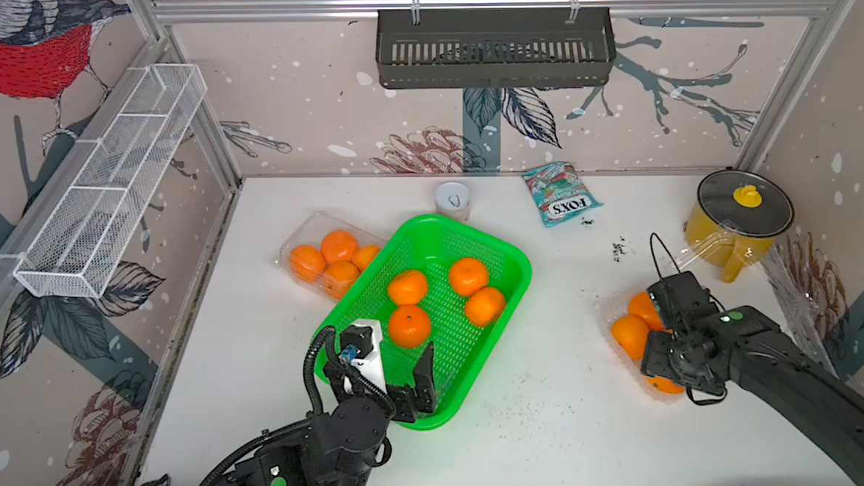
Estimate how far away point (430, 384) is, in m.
0.663
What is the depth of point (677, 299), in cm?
68.2
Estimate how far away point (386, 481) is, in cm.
81.2
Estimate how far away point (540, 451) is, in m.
0.848
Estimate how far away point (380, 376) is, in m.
0.630
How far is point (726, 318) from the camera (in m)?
0.614
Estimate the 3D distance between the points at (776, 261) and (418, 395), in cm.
87.3
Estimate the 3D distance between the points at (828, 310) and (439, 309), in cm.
71.5
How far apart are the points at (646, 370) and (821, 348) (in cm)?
46.6
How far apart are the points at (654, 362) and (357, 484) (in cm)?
45.0
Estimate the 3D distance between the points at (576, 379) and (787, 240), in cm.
55.4
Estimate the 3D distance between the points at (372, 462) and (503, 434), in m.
0.365
